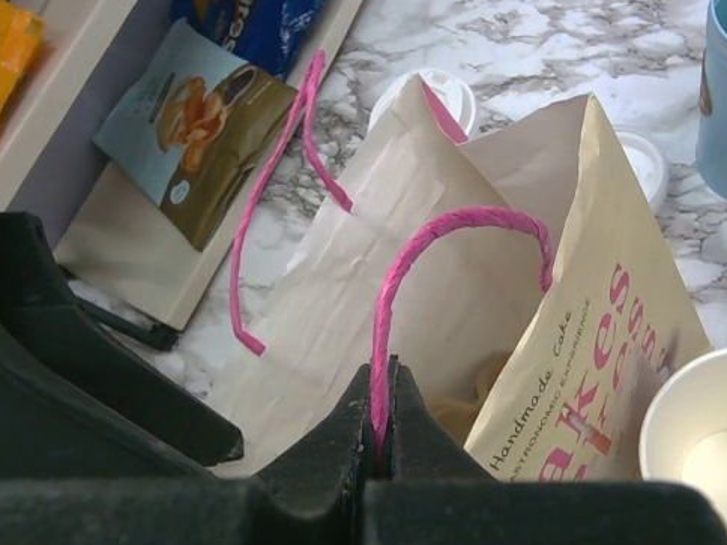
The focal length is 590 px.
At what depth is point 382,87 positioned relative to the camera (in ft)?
2.125

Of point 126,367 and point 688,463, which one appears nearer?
point 126,367

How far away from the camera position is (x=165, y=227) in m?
0.663

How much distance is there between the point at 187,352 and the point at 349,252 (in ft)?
1.337

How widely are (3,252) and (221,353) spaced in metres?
0.390

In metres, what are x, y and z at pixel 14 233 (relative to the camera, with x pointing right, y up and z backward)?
(-0.122, 0.013, -0.216)

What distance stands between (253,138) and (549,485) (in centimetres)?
61.2

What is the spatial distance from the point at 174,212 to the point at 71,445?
21.18 inches

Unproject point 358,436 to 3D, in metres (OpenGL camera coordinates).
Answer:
(-0.001, -0.027, -0.098)

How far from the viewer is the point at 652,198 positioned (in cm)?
43.5

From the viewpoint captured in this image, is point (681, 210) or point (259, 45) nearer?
point (681, 210)

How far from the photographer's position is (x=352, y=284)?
0.258 meters

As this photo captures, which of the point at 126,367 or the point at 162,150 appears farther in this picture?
the point at 162,150

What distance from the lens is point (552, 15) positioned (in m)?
0.588

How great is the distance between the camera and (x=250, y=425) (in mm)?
255

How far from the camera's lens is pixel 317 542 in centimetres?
4.6

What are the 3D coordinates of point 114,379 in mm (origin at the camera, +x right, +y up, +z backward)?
(-91, -39, -222)

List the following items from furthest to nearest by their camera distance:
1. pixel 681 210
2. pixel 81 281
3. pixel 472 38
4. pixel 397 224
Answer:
pixel 81 281 → pixel 472 38 → pixel 681 210 → pixel 397 224

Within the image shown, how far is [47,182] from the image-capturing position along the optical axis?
2.402 feet

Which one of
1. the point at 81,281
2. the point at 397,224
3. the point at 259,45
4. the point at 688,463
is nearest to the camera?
the point at 397,224

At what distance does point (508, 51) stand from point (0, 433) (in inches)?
22.49

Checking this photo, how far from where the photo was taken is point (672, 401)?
23.9 cm

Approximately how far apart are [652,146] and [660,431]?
0.285 metres
